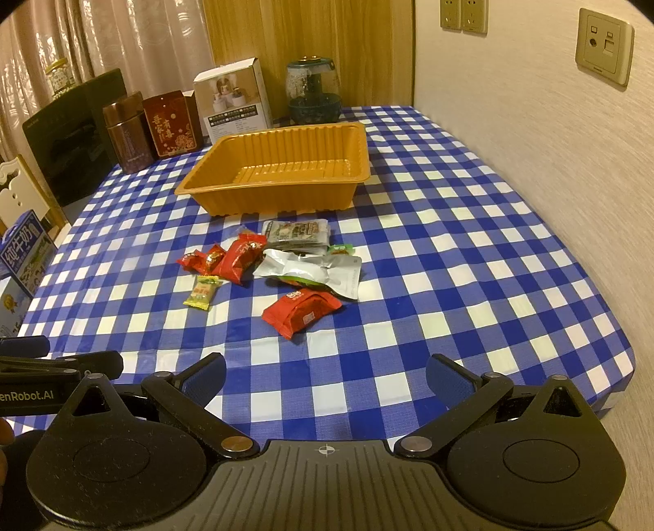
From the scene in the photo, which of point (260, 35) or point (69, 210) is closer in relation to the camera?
point (260, 35)

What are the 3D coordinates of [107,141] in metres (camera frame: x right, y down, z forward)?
(-0.681, -0.440, 0.692)

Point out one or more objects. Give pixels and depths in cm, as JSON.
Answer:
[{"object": "silver pouch", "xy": [319, 272], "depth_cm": 31.8}, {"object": "empty orange plastic tray", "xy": [327, 196], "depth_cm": 39.8}, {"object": "wall", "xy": [531, 123], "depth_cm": 34.3}, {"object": "yellow-green candy", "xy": [202, 292], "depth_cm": 33.2}, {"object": "dark packet", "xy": [296, 233], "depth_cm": 36.4}]

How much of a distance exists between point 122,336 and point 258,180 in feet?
1.121

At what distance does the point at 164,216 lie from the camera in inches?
18.44

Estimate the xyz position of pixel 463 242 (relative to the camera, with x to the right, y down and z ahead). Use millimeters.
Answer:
(174, -52, 360)

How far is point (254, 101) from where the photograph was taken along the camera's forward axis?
1.811ft

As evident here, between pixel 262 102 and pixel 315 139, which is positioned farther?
pixel 262 102

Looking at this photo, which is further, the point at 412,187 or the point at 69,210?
the point at 69,210

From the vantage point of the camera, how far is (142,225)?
1.504 ft

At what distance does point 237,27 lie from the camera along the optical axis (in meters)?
0.512

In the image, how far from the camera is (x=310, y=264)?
0.325 m

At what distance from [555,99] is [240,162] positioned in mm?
552

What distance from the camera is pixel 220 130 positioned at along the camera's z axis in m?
0.591

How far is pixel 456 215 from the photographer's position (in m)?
0.398

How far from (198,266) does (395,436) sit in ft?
0.990

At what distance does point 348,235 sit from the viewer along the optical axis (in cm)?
38.5

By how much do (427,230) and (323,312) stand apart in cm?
18.2
